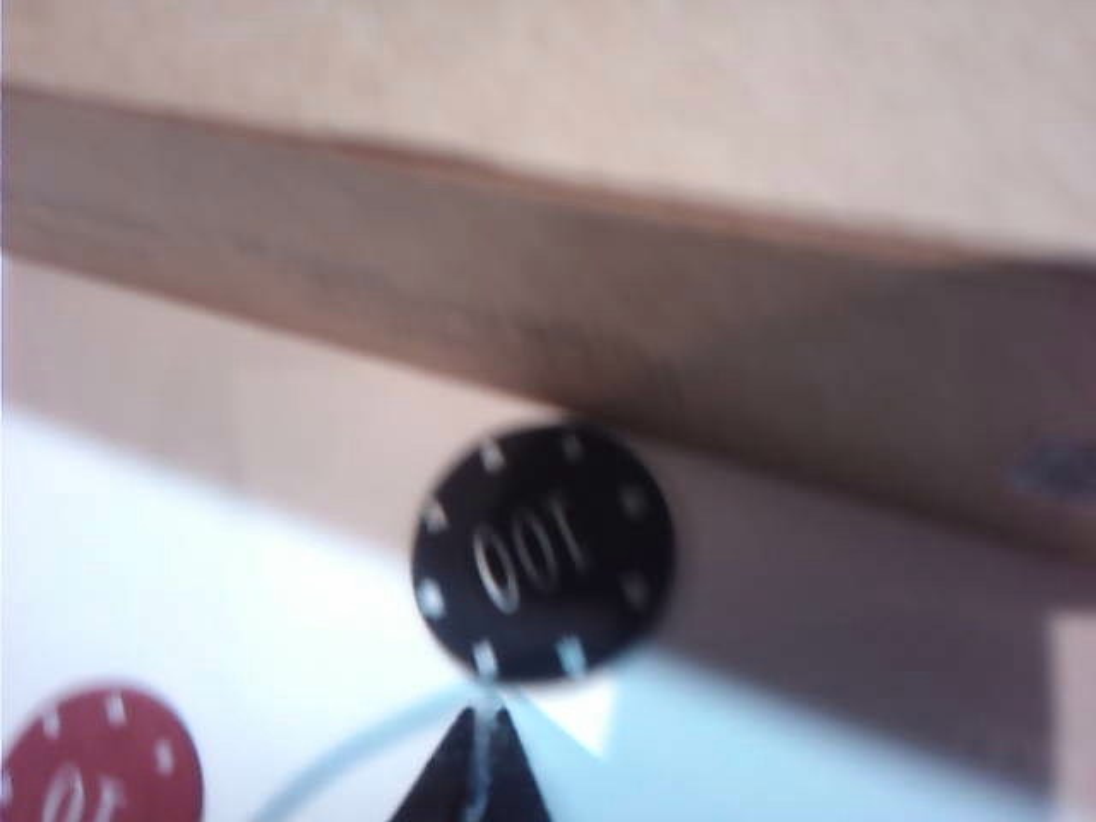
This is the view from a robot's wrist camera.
**Question:** The chip width?
**Answer:** Roughly 0.038 metres.

